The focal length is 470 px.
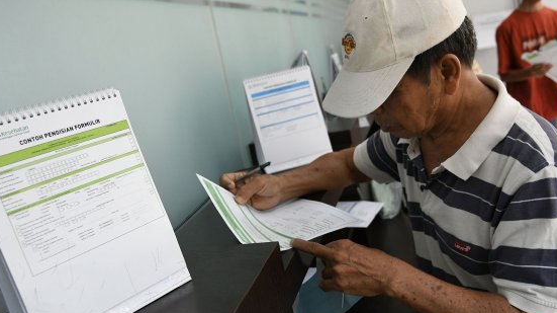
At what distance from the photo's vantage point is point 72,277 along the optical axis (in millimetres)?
574

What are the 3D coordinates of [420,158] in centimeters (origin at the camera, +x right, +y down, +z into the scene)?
(33, 0, 111)

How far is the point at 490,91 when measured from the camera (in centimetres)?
99

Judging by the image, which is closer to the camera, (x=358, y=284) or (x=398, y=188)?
(x=358, y=284)

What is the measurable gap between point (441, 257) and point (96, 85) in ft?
2.84

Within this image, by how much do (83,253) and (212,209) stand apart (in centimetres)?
59

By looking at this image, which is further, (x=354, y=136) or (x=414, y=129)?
(x=354, y=136)

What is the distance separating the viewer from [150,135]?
111 centimetres

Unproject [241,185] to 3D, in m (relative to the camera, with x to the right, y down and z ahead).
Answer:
(-0.09, 0.07, 1.18)

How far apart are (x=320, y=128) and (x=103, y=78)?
0.76 metres

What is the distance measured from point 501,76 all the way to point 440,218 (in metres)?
2.18

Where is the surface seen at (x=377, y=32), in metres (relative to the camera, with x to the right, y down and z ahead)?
(0.18, -0.22, 0.84)

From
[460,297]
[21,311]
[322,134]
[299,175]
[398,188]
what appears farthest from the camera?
[398,188]

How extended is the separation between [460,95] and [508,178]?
0.65ft

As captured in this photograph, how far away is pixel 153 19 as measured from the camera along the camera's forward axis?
1195 millimetres

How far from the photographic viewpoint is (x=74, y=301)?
1.88 ft

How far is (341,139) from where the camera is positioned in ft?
5.71

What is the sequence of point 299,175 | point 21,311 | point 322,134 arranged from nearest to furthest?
point 21,311, point 299,175, point 322,134

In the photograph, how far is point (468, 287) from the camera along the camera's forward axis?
1.03 m

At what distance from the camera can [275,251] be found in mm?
750

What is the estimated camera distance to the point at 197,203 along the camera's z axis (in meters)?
1.30

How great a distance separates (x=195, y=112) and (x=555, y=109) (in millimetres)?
2353

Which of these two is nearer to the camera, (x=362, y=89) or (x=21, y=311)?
(x=21, y=311)
